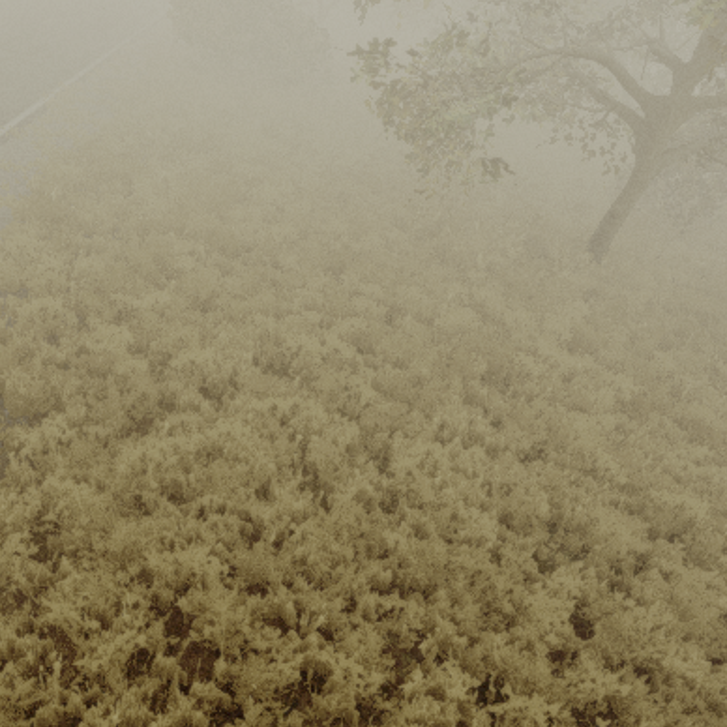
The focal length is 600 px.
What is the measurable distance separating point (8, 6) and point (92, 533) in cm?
3302

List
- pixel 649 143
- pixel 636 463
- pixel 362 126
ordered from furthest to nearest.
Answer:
pixel 362 126, pixel 649 143, pixel 636 463

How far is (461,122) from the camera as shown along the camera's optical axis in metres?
11.4

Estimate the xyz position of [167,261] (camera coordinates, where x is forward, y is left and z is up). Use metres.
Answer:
(10.30, 3.49, 1.81)

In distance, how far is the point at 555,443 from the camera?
8.55 m

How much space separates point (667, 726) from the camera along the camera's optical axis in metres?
5.69

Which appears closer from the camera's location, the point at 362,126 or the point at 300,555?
the point at 300,555

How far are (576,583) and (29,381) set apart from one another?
6676 millimetres

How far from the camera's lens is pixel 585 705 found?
590 centimetres

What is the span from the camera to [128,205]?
12.1m

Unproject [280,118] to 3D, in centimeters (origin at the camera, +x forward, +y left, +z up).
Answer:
(2098, 302, 859)

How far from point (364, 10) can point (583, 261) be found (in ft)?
24.1

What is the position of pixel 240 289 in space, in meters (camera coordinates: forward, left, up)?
(10.01, 2.12, 1.26)

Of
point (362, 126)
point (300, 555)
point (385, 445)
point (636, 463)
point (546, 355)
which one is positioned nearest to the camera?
point (300, 555)

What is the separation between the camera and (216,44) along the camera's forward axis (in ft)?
75.8

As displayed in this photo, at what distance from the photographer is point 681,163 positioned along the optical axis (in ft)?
57.7

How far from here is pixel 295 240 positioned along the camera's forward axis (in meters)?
12.4

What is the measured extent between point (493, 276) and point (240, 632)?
9.34 metres

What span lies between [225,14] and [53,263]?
18.0 meters

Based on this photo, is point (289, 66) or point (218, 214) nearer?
point (218, 214)

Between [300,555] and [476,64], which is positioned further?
[476,64]

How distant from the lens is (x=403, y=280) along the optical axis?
39.7 ft

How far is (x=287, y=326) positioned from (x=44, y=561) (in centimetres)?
503
